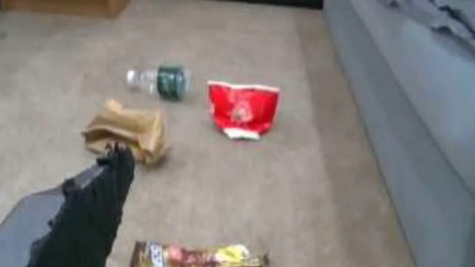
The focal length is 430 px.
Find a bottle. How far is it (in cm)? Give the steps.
Location: (170, 80)
Edge pixels: (126, 80), (189, 84)
Size in the image = sqrt((189 - 126)^2 + (84 - 80)^2) = 63 px
True size: about 16.8 cm
Distance = focal length * true size / size in the image = 430 * 16.8 / 63 = 114.7 cm
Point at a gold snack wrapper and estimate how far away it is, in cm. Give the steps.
Location: (161, 262)
Edge pixels: (131, 259), (267, 264)
Size in the image = sqrt((267 - 131)^2 + (264 - 259)^2) = 136 px
True size: about 21.2 cm
Distance = focal length * true size / size in the image = 430 * 21.2 / 136 = 67.0 cm
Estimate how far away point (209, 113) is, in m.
1.08
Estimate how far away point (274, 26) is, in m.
1.67
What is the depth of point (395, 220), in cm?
82.6
